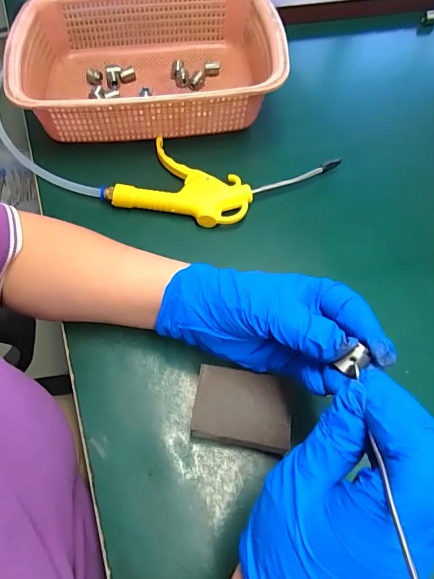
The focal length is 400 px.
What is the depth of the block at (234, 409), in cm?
29.9
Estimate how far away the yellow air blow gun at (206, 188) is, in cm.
42.1
